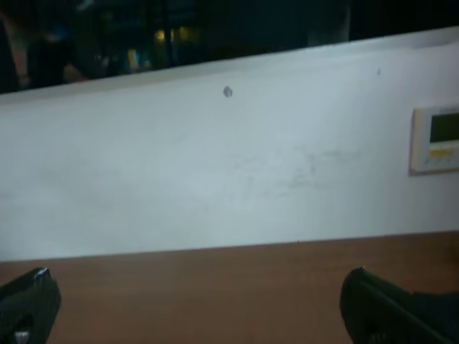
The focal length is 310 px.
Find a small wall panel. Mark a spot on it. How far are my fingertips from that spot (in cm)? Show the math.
Where the fingertips would meet: at (197, 284), depth: about 9.5 cm
Small wall panel: at (455, 137), depth: about 57.7 cm
Forward = object depth - fingertip depth = 57.7 - 9.5 = 48.2 cm
Right of the fingertips: about 48.4 cm
Down from the fingertips: about -9.8 cm
Total distance = sqrt(forward^2 + right^2 + down^2) = sqrt(48.2^2 + 48.4^2 + (-9.8)^2) = 69.0 cm
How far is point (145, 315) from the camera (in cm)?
51.5
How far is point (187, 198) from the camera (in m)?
0.676
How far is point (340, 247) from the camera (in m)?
0.632
